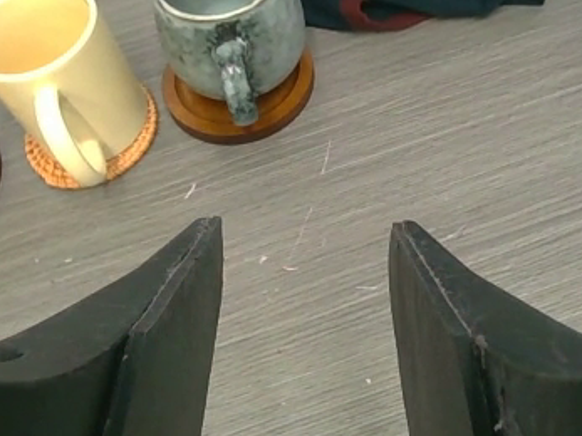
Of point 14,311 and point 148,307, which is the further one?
point 14,311

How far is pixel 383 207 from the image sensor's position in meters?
0.41

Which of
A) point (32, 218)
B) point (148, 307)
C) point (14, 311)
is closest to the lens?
point (148, 307)

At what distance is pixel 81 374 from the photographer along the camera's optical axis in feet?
0.21

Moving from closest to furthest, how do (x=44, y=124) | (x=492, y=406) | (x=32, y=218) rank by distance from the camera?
(x=492, y=406)
(x=44, y=124)
(x=32, y=218)

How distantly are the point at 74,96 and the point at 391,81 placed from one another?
21.1cm

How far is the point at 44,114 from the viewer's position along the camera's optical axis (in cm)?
37.0

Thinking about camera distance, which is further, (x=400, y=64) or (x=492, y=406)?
(x=400, y=64)

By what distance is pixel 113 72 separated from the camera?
1.344ft

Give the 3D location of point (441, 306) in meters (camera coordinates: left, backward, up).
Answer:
(-0.022, -0.095, -0.012)

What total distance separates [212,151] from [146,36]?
130 millimetres

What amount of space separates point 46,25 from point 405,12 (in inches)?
9.83

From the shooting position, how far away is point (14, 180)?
18.30 inches

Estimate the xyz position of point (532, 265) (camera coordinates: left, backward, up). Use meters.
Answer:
(-0.140, -0.380, -0.027)

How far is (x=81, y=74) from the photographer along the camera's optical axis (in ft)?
1.26

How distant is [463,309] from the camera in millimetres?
93

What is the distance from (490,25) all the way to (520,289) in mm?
203

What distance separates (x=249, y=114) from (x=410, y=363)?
28.5cm

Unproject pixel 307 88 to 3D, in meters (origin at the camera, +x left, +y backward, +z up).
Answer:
(-0.012, -0.450, 0.090)

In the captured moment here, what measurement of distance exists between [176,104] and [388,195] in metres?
0.16

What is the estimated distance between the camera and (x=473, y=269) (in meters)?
0.39

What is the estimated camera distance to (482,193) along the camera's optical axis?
406 mm

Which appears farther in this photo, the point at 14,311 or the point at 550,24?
the point at 550,24
